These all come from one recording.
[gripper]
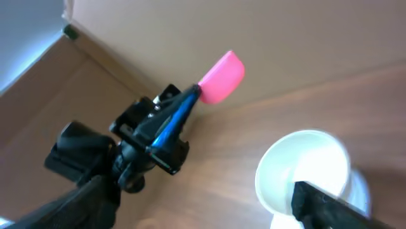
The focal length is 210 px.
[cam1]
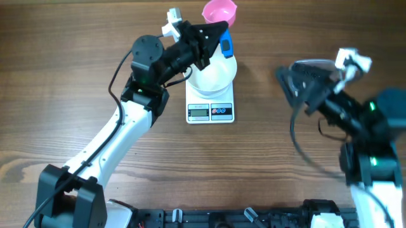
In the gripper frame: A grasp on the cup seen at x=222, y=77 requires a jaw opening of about 3.7 cm.
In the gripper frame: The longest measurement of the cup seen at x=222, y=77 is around 6.7 cm.
